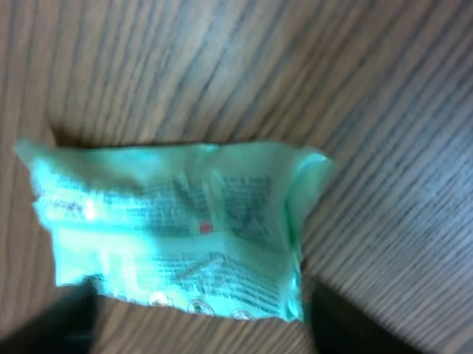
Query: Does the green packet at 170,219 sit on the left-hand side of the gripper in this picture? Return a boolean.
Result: True
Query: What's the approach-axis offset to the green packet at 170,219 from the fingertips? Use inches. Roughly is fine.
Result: 2 in
